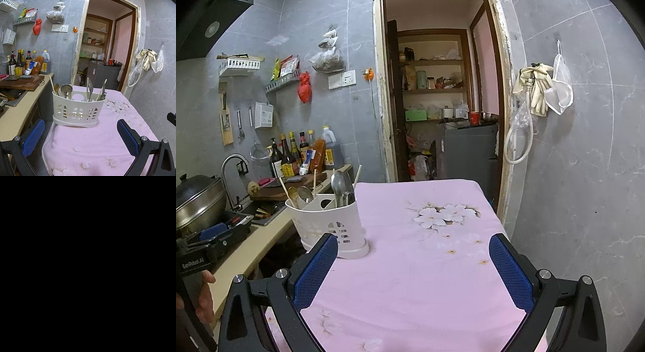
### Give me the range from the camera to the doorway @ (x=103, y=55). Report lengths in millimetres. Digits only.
2074

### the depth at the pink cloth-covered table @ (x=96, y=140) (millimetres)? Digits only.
271

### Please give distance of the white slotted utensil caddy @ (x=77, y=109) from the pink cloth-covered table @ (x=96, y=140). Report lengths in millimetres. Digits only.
135

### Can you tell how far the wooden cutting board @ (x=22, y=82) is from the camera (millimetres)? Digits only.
493

